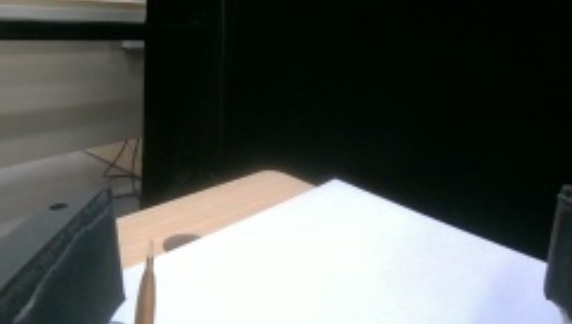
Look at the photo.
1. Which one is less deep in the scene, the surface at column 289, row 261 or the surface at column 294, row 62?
the surface at column 289, row 261
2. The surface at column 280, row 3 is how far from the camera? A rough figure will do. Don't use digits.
one hundred fifty-three centimetres
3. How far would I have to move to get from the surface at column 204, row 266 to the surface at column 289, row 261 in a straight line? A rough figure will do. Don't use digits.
eight centimetres
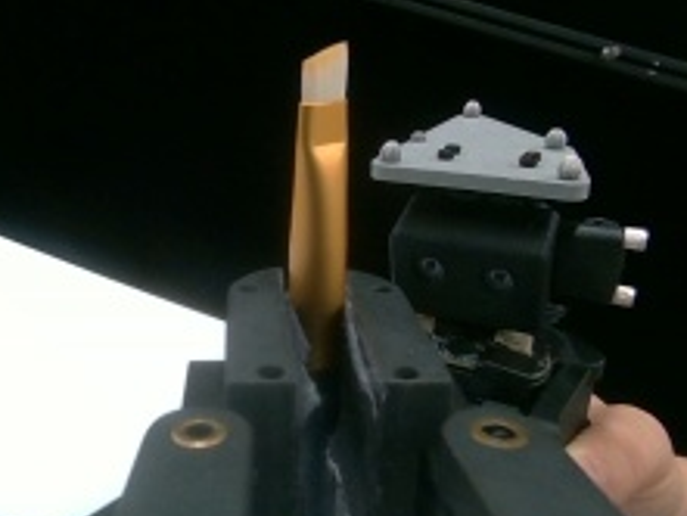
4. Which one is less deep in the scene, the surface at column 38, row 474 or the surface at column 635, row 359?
the surface at column 38, row 474
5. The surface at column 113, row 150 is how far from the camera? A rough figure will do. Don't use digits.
one hundred twenty-six centimetres
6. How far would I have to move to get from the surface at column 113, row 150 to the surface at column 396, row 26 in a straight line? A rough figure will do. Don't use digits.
fifty-six centimetres
